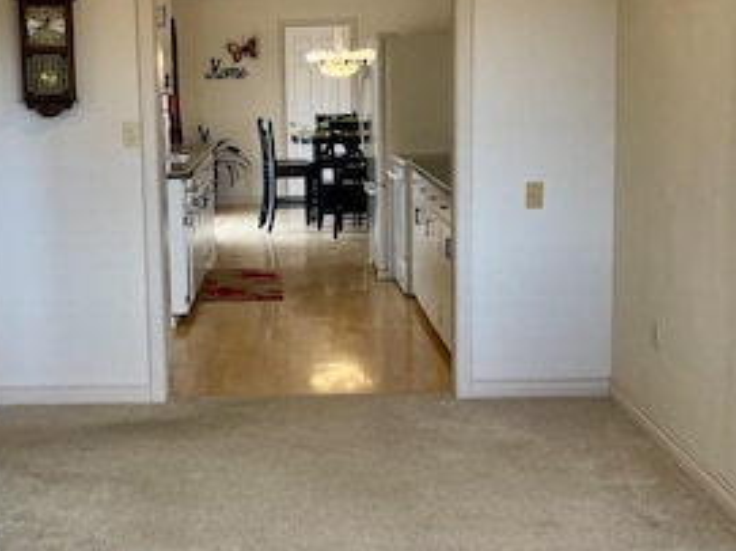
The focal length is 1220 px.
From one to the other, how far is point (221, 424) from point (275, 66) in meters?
8.48

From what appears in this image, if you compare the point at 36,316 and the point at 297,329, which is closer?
the point at 36,316

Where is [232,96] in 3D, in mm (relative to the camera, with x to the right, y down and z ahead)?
(-1466, -1926, 13073)

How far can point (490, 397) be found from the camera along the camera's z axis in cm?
556

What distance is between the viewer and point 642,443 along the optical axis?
16.0 ft

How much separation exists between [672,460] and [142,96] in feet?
8.65

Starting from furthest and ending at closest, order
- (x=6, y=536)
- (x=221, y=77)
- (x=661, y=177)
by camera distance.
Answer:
1. (x=221, y=77)
2. (x=661, y=177)
3. (x=6, y=536)

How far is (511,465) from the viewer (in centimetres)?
460

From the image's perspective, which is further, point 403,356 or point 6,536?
point 403,356

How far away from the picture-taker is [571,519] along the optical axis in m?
4.04

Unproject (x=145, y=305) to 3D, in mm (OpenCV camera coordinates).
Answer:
(-999, 134, 5410)

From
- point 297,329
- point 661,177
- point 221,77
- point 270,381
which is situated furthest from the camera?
point 221,77

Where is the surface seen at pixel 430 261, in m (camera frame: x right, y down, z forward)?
(0.35, -0.08, 7.05)

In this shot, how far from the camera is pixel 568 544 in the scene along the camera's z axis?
382 centimetres

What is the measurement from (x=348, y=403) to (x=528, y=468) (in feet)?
3.69

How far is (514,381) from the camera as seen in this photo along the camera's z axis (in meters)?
5.58

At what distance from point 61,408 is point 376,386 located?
146 centimetres

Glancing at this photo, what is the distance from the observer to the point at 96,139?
5298 millimetres

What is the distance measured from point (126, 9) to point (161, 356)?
1544mm

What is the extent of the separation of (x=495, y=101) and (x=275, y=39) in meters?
8.00

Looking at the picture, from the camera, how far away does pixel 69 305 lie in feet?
17.7

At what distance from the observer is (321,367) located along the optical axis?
6122mm

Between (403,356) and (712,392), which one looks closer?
(712,392)
